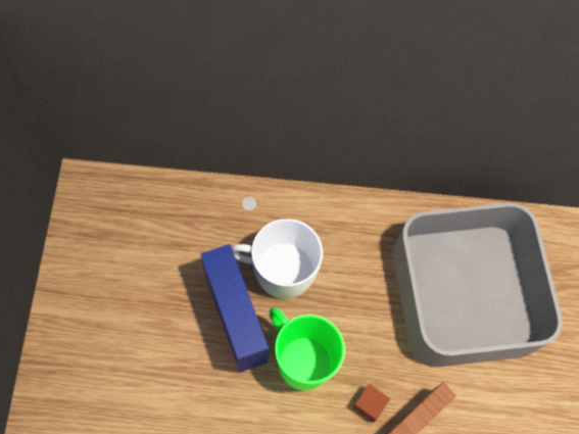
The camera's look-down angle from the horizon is 69 degrees.
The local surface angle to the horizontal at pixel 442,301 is 0 degrees.
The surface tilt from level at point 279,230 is 88 degrees.
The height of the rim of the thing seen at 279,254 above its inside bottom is 8.6 cm.
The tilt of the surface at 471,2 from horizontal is 90 degrees.
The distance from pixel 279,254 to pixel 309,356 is 16.0 cm.
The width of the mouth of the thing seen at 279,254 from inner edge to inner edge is 9.4 cm.
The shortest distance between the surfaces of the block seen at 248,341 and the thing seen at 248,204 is 9.3 cm.
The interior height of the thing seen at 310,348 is 10.2 cm.
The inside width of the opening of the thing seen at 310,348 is 8.5 cm.
